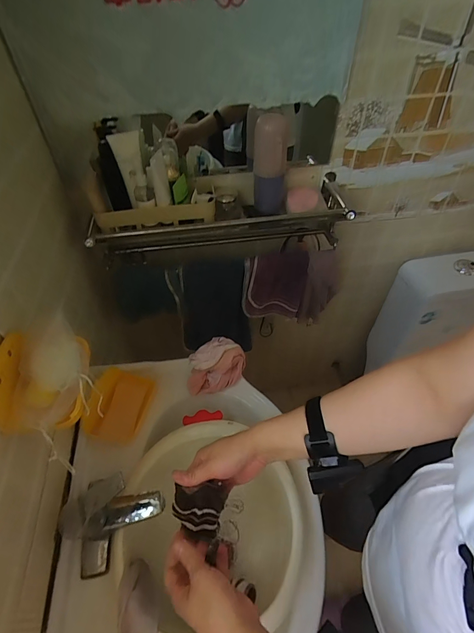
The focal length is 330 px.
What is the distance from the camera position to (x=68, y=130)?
2.172ft

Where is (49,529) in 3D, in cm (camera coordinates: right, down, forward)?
(-27.4, 31.1, 48.5)

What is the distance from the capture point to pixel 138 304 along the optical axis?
0.868m

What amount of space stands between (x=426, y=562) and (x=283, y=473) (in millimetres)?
259

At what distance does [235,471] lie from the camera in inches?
16.73

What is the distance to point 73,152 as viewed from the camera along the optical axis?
69.0cm

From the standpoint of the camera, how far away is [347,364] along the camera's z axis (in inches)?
55.04

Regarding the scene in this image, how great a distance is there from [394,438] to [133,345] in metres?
0.839

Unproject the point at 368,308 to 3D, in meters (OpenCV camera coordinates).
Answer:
(0.463, -0.028, 1.167)

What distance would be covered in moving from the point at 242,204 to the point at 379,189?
0.347m

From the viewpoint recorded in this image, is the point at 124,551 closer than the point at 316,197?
Yes

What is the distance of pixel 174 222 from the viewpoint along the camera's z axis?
706 mm

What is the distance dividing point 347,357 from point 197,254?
829 millimetres

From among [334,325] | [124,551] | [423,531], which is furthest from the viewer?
[334,325]

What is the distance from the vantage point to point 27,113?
60.1cm

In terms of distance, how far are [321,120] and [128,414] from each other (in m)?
0.728

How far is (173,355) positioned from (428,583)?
87.8 centimetres

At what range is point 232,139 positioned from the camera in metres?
1.274

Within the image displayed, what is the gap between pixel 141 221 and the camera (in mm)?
701

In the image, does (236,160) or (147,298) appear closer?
(147,298)

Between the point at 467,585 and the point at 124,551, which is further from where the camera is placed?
the point at 124,551

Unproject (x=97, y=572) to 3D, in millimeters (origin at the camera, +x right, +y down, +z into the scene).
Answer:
(-203, 372, 485)

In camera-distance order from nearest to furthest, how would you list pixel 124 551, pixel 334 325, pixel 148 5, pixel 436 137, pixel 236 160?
pixel 124 551 → pixel 148 5 → pixel 436 137 → pixel 334 325 → pixel 236 160
